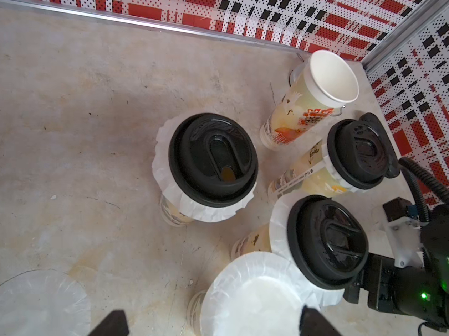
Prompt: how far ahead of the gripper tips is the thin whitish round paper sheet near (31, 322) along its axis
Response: 12.0 cm

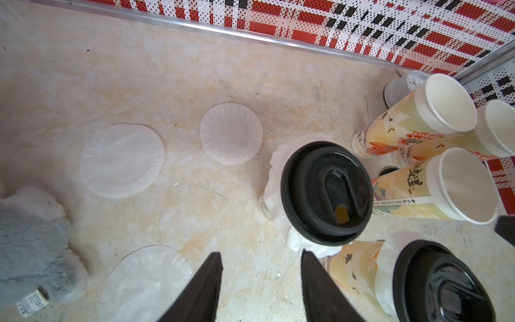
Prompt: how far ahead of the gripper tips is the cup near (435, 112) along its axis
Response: 18.1 cm

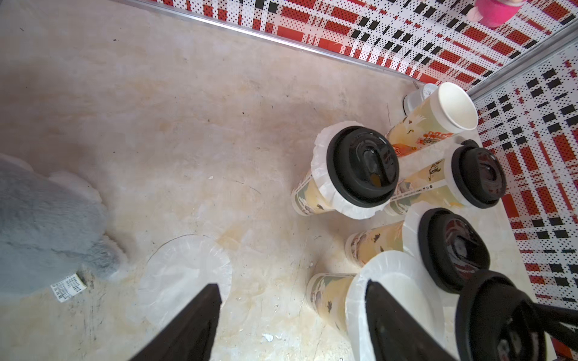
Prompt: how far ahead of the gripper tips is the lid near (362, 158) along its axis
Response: 13.5 cm

